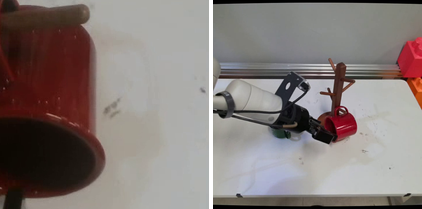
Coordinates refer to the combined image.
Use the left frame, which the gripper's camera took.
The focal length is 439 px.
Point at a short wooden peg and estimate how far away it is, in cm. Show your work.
Location: (54, 16)
Opposite edges: (0, 22), (89, 14)
Apparent size = √((89 − 0)² + (22 − 14)²) = 89 px
Actual size ≈ 4.5 cm
Depth = focal length × actual size ÷ apparent size = 439 × 4.5 ÷ 89 = 22.2 cm
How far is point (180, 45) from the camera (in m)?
0.449
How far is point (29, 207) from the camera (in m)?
0.331
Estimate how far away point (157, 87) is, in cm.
41.7
